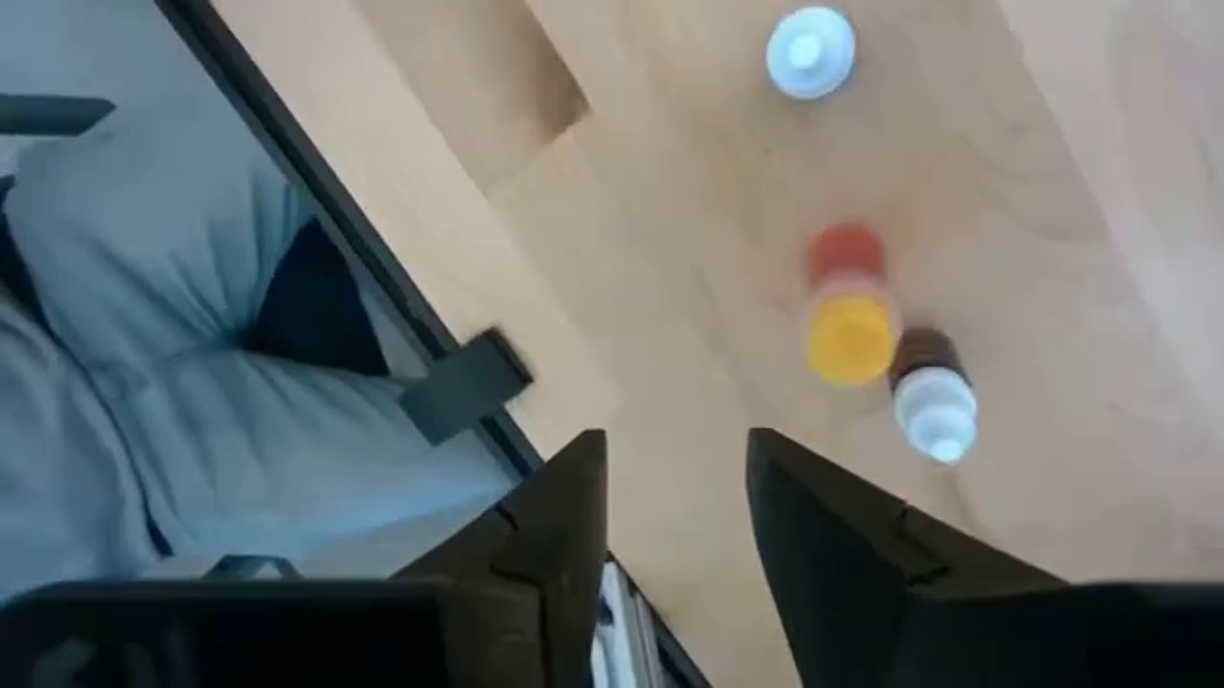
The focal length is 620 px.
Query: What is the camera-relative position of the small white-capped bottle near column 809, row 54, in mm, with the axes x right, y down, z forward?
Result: (39, -59, 122)
